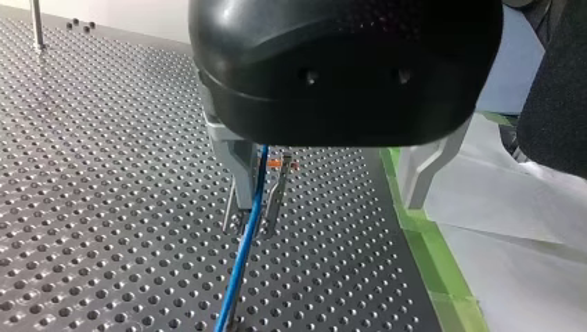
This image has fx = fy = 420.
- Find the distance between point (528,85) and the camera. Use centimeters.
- 101.6 cm
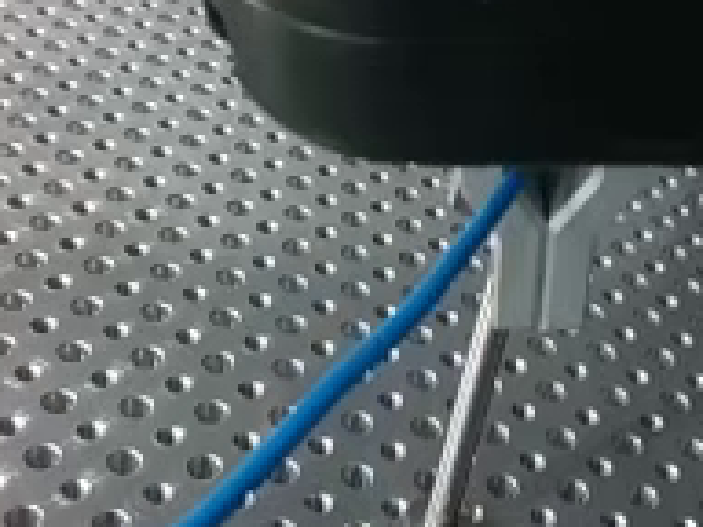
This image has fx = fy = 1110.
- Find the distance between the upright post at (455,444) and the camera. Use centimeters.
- 26.1 cm
